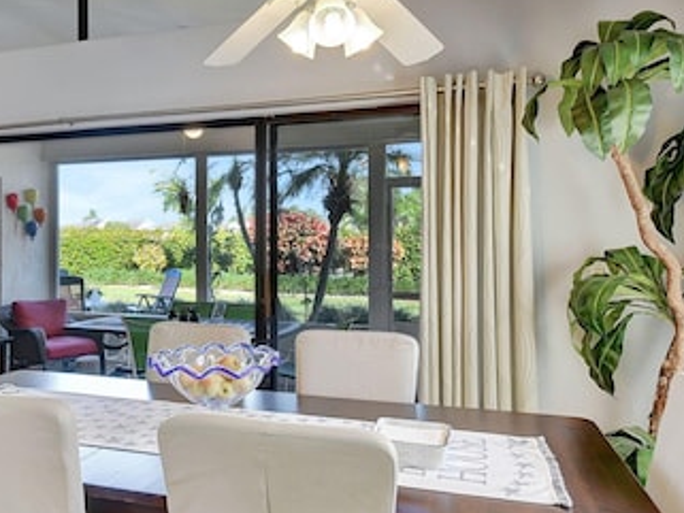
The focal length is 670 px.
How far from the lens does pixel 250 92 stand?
3.42 m

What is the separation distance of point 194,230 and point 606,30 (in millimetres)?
2655

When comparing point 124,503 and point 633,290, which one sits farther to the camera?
point 633,290

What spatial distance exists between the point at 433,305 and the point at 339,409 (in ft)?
3.51

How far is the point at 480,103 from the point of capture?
310 centimetres

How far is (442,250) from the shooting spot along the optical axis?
10.3 feet

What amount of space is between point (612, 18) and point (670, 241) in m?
0.98

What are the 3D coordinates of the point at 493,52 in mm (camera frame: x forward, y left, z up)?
(3151, -675, 941)

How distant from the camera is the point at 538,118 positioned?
10.2ft

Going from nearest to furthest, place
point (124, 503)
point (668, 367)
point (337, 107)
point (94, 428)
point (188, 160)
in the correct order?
point (124, 503) → point (94, 428) → point (668, 367) → point (337, 107) → point (188, 160)

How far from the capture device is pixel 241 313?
387cm

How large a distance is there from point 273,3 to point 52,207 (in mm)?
3902

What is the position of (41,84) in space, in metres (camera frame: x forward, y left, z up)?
(3.74, 1.78, 1.02)

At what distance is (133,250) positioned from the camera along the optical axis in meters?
4.74

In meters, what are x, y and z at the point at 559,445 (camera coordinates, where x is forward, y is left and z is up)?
(1.96, -0.58, -0.51)

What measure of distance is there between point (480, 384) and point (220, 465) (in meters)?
1.99

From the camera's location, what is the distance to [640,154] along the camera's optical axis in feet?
9.93

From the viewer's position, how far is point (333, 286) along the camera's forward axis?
3.56 metres

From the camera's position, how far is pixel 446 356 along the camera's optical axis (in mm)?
3100

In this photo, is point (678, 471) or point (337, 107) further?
point (337, 107)

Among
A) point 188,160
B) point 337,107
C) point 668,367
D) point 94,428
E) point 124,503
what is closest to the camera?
point 124,503

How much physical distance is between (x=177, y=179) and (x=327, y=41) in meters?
2.67

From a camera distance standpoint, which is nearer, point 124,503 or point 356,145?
point 124,503
